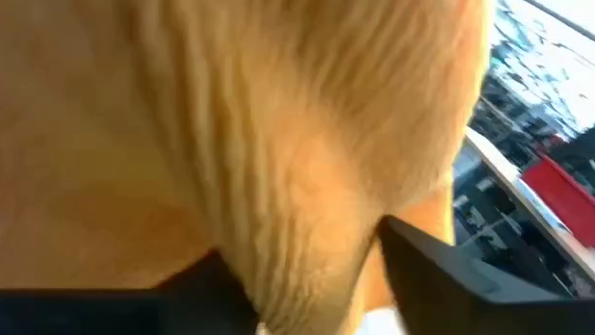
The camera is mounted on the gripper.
**Question:** Does pixel [266, 29] lie beyond 3.5 cm of the camera?
**Answer:** Yep

**Question:** Where along the depth axis is pixel [350, 141], counting from the camera? Roughly is fine. Tell me briefly.
**Answer:** Around 9 cm.

**Question:** I'm trying to figure out if the red box located at [559, 184] or pixel [578, 43] is closer to the camera. Which? Answer in a sentence.
**Answer:** The red box located at [559, 184] is the nearer one.

**Question:** Estimate how far from the lens pixel [379, 192] is. Roughly is fine. Answer in a sentence.
**Answer:** The camera is 10 cm from pixel [379, 192].

**Question:** quick q: pixel [175, 130] under 3 cm from the cam?
**Answer:** Nope

**Question:** what depth is pixel [493, 166] at
Roughly is fine. Answer in a sentence.
**Answer:** It's roughly 182 cm from the lens.

